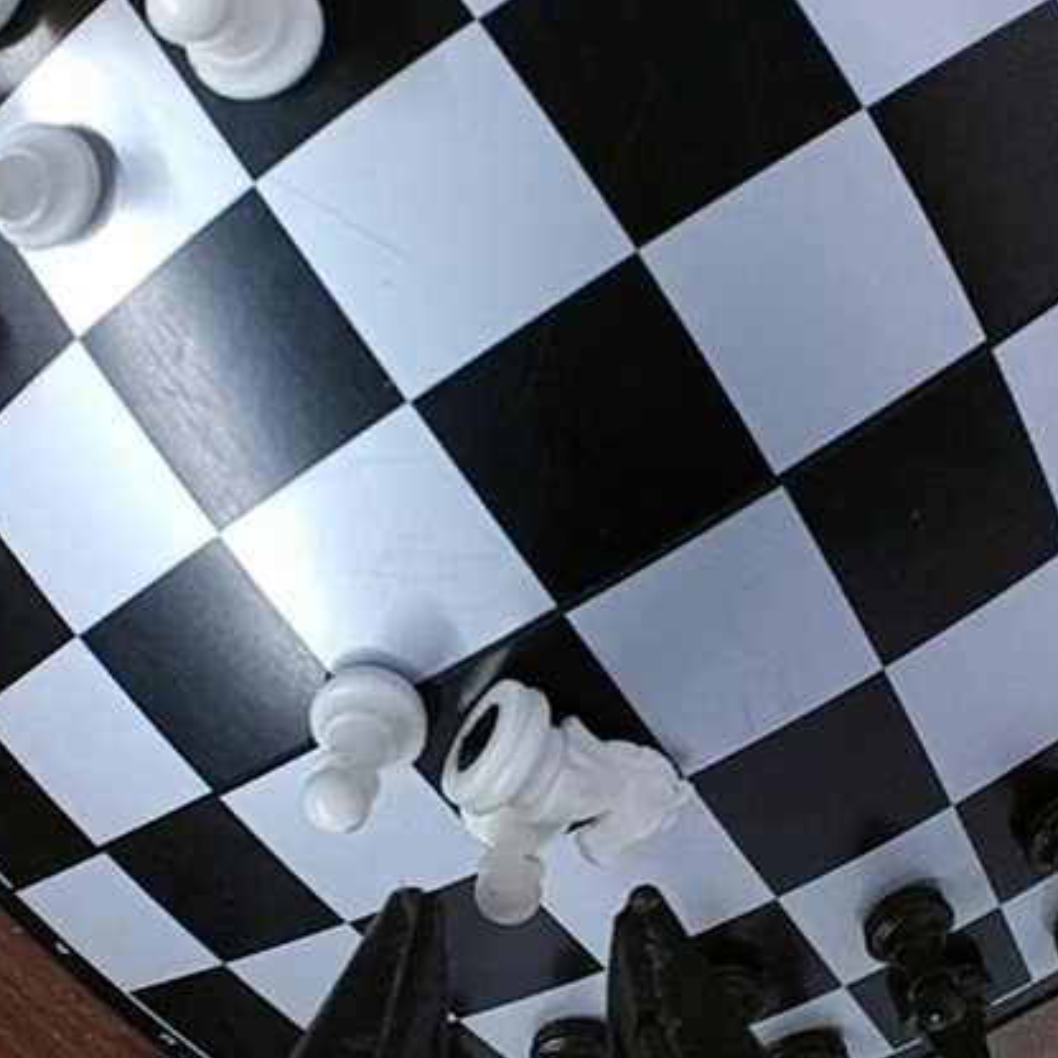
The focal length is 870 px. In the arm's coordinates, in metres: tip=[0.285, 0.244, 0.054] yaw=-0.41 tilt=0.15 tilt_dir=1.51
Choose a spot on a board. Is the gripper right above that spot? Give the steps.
Board: at (738, 321)
Going straight down, the gripper lands at: (527, 897)
Error right in the picture ≈ 0.025 m
Error up in the picture ≈ 0.066 m
Picture right, in the arm's axes = (cos(yaw), sin(yaw)) = (cos(-0.41), sin(-0.41)) = (0.917, -0.399)
Picture up, in the arm's axes = (-sin(yaw), cos(yaw)) = (0.399, 0.917)
Move = error right × picture right + error up × picture up = 0.025 × (0.917, -0.399) + 0.066 × (0.399, 0.917) = (0.049, 0.051) m
Goal = tip + move = (0.285, 0.244) + (0.049, 0.051) = (0.334, 0.295) m
Length of the move = √(0.049² + 0.051²) = 0.071 m
Lined up (within 0.02 m)? 0.071 ≥ 0.02, so no
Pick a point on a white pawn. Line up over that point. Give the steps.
White pawn: at (247, 21)
Going straight down, the gripper lands at: (527, 897)
Error right in the picture ≈ -0.026 m
Error up in the picture ≈ 0.101 m
Picture right, in the arm's axes = (cos(yaw), sin(yaw)) = (cos(-0.41), sin(-0.41)) = (0.917, -0.399)
Picture up, in the arm's axes = (-sin(yaw), cos(yaw)) = (0.399, 0.917)
Move = error right × picture right + error up × picture up = -0.026 × (0.917, -0.399) + 0.101 × (0.399, 0.917) = (0.016, 0.103) m
Goal = tip + move = (0.285, 0.244) + (0.016, 0.103) = (0.301, 0.347) m
Length of the move = √(0.016² + 0.103²) = 0.104 m
Lined up already (within 0.02 m)? 0.104 ≥ 0.02, so no
